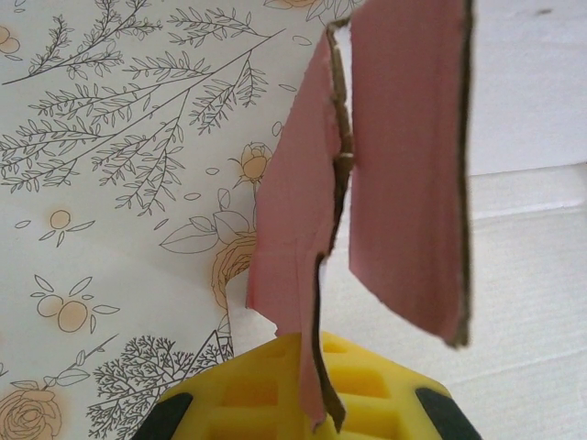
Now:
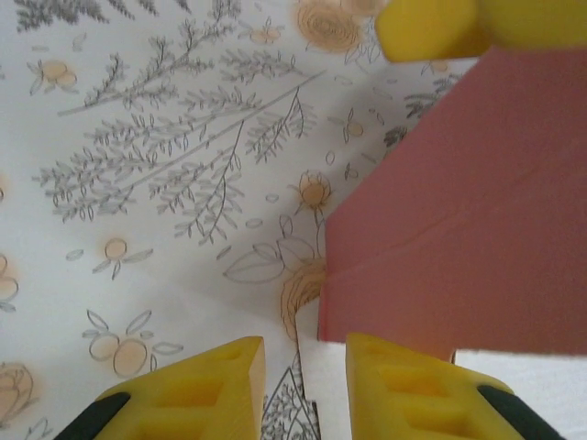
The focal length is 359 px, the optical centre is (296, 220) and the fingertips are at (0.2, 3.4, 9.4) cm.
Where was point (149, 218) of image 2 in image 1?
[91, 190]
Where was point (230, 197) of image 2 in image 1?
[171, 170]
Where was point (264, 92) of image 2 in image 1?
[214, 56]
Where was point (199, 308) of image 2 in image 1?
[136, 275]
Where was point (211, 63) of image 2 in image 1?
[159, 24]
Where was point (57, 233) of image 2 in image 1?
[6, 204]
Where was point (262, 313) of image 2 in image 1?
[194, 281]
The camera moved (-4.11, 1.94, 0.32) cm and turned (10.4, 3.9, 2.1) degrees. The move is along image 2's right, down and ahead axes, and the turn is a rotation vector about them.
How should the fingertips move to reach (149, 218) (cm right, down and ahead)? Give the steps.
Same point in image 1: (91, 190)
Lens distortion: small
With the camera's turn undone = (91, 190) rotated by (-10.4, -3.9, -2.1) degrees = (57, 264)
Parallax in x = 57 - 149 = -92 px
Pixels from centre = 57 - 296 = -239 px
Depth = (focal length * move right - pixels from centre * move ahead) / parallax = (359 * (-4.11) - (-239) * 0.32) / (-92) = (-1475.49 - (-76.48)) / (-92) = -1399.01 / (-92) = 15.2 cm
Right of the camera = (x - centre x) * depth / focal length = (149 - 296) * 15.2 / 359 = -6.2 cm
Down from the camera = (y - centre y) * depth / focal length = (218 - 220) * 15.2 / 359 = -0.1 cm
From the fingertips = (right, down, depth) - fingertips = (-6.2, -0.1, 15.2) - (0.2, 3.4, 9.4) = (-6.4, -3.5, 5.8) cm
Between the fingers? no
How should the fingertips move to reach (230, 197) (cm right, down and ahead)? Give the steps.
Same point in image 1: (171, 170)
Lens distortion: small
With the camera's turn undone = (171, 170) rotated by (-10.4, -3.9, -2.1) degrees = (143, 240)
Parallax in x = 143 - 230 = -87 px
Pixels from centre = 143 - 296 = -153 px
Depth = (focal length * move right - pixels from centre * move ahead) / parallax = (359 * (-4.11) - (-153) * 0.32) / (-87) = (-1475.49 - (-48.96)) / (-87) = -1426.53 / (-87) = 16.4 cm
Right of the camera = (x - centre x) * depth / focal length = (230 - 296) * 16.4 / 359 = -3.0 cm
Down from the camera = (y - centre y) * depth / focal length = (197 - 220) * 16.4 / 359 = -1.1 cm
From the fingertips = (right, down, depth) - fingertips = (-3.0, -1.1, 16.4) - (0.2, 3.4, 9.4) = (-3.2, -4.5, 7.0) cm
Between the fingers? no
